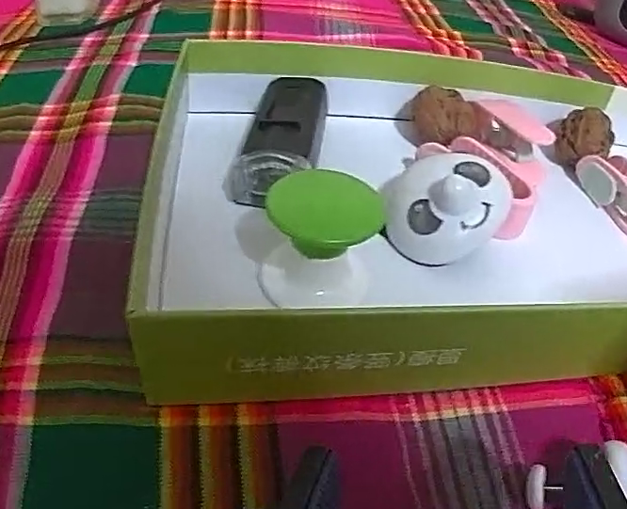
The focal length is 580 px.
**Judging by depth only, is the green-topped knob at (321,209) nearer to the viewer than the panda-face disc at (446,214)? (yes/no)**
yes

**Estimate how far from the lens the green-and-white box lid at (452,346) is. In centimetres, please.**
14.0 centimetres

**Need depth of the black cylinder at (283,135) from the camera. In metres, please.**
0.201 metres

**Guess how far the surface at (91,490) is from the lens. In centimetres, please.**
12.7 centimetres

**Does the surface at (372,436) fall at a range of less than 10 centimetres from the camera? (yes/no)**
no

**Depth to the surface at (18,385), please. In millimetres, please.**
145 millimetres

